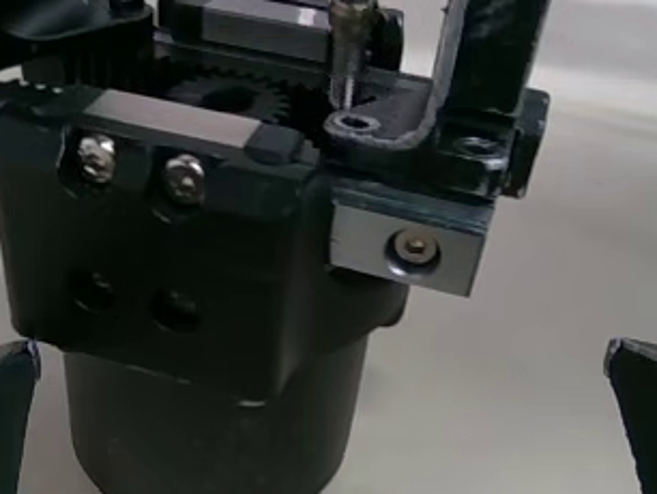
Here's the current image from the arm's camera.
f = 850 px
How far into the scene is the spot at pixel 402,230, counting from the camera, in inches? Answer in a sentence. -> The distance from the camera to the spot at pixel 402,230 is 3.5 inches.
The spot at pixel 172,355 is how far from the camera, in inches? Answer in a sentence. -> Along the camera's viewing axis, the spot at pixel 172,355 is 3.7 inches out.
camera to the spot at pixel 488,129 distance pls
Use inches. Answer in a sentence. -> Judging by eye, the spot at pixel 488,129 is 3.5 inches from the camera.
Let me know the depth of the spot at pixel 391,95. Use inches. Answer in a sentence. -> From the viewpoint of this photo, the spot at pixel 391,95 is 3.7 inches away.
